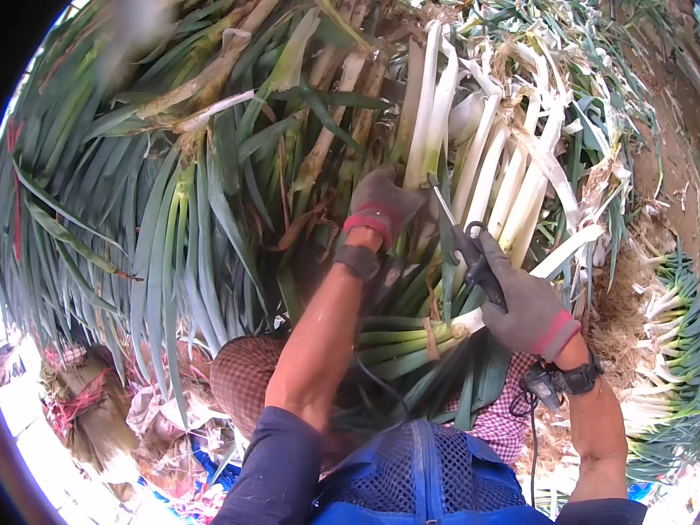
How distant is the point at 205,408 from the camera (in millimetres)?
811

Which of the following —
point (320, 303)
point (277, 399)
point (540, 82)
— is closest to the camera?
point (277, 399)

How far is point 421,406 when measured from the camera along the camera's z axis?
1.287ft

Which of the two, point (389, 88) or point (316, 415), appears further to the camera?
point (389, 88)

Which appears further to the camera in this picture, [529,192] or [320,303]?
[529,192]

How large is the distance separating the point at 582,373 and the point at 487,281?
0.163 meters

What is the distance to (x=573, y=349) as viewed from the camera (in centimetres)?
19.9

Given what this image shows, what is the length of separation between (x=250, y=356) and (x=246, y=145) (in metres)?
0.274

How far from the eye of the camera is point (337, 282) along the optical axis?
11.62 inches

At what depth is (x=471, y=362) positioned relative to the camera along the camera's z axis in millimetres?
401

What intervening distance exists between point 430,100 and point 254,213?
0.327 meters

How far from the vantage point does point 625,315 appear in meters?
0.474

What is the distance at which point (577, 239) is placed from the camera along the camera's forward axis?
0.340 meters

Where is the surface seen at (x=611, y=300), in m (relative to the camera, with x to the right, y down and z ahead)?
(0.842, 0.124, 0.553)

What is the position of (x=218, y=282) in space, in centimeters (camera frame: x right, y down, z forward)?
(-21.0, 3.0, 38.9)

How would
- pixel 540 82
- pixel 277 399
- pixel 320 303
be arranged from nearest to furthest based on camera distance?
pixel 277 399
pixel 320 303
pixel 540 82

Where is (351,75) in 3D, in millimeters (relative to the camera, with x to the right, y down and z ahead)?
(-7, -289, 343)

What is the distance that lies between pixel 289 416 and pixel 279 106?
0.414 metres

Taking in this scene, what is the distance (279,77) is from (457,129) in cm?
31.4

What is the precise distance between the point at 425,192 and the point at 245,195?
0.888ft

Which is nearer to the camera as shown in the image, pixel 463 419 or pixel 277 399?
pixel 277 399

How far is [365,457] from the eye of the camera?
0.847 feet

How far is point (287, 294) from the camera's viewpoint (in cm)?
44.5
